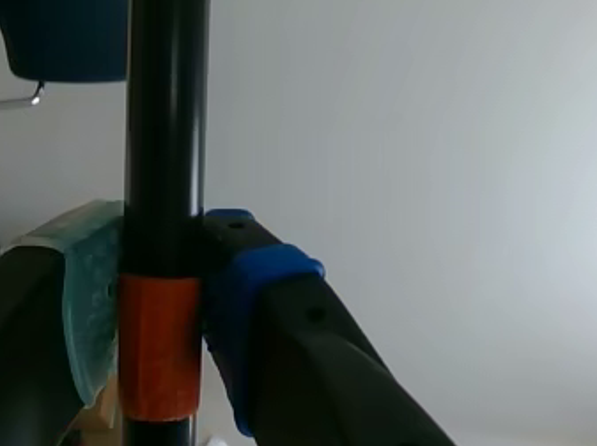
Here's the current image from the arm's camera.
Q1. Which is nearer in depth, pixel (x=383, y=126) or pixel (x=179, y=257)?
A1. That's pixel (x=179, y=257).

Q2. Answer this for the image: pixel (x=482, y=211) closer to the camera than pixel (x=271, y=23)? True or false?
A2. False

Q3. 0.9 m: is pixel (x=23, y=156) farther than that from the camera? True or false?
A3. True

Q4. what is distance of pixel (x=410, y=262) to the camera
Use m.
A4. Roughly 1.65 m.

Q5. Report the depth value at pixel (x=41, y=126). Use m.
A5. It's roughly 1.44 m from the lens.

